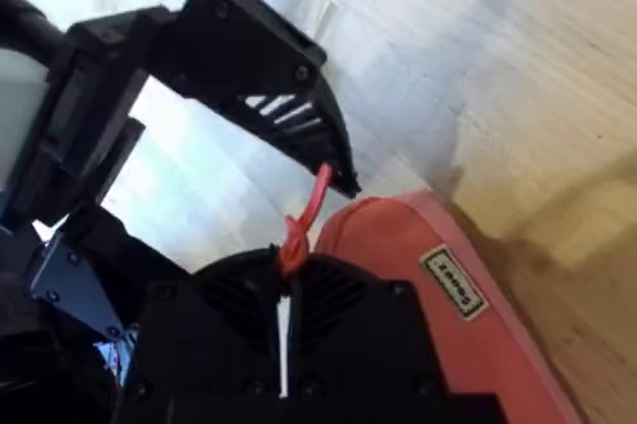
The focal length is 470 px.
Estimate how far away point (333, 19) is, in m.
0.32
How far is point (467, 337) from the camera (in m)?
0.23
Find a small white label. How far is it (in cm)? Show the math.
Position in the image: (437, 259)
Edge pixels: (430, 250), (479, 312)
Apparent size = √((479 - 430)² + (312 - 250)²) = 79 px
Real size ≈ 3.8 cm
Distance = focal length × real size / apparent size = 470 × 3.8 / 79 = 22.6 cm
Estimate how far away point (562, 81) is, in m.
0.24
